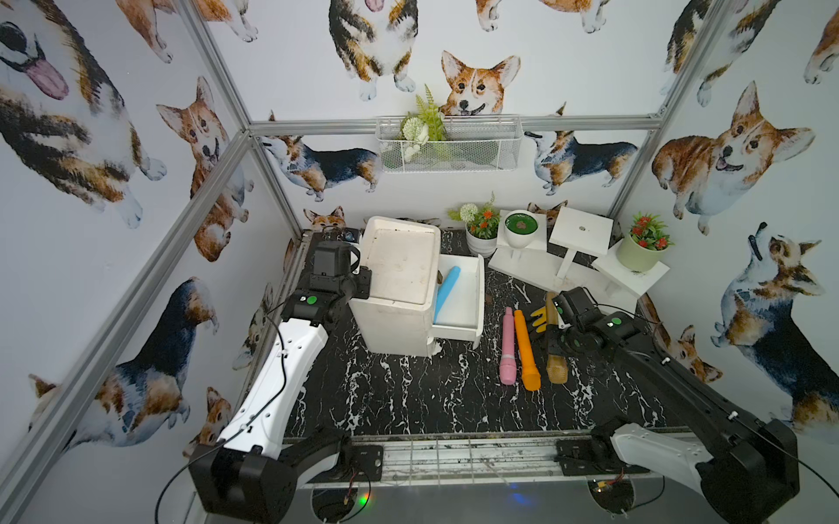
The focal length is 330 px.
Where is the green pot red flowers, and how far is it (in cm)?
(639, 251), 84.5 cm
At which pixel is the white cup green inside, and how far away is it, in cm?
(520, 227), 92.5 cm
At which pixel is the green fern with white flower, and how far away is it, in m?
(416, 133), 0.835 m
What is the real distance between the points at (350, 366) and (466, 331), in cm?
35.1
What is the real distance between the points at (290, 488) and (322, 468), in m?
0.176
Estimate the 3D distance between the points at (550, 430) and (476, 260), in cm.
47.9
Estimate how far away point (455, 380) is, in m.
0.879
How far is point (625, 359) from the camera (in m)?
0.536
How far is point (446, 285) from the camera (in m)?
0.948
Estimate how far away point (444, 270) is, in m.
1.002
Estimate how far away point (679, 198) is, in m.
0.924
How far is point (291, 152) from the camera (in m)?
1.017
